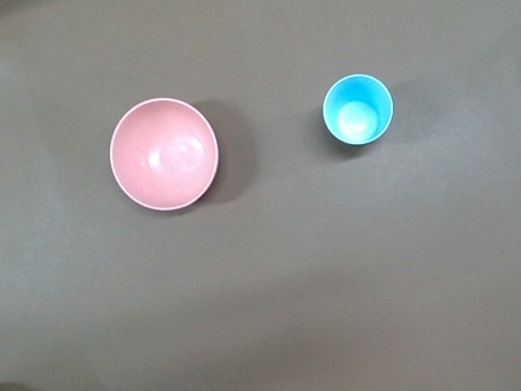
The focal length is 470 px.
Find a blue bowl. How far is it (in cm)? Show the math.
Pixel: (357, 103)
Endpoints: (333, 134), (382, 85)
Apparent span = sqrt((382 - 333)^2 + (134 - 85)^2) = 69 px
Actual span: about 8.1 cm
Distance = focal length * actual span / apparent span = 470 * 8.1 / 69 = 55.2 cm
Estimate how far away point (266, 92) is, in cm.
60.1
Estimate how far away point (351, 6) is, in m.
0.585
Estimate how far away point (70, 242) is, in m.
0.637
